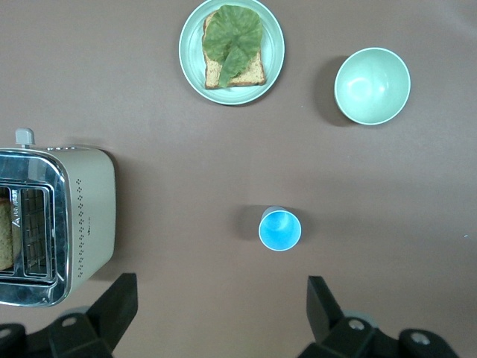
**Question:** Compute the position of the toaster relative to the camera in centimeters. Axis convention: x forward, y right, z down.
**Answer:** (43.3, -27.6, 1.1)

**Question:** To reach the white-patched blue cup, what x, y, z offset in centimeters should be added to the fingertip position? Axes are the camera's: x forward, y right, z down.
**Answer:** (42.9, 8.9, 3.1)

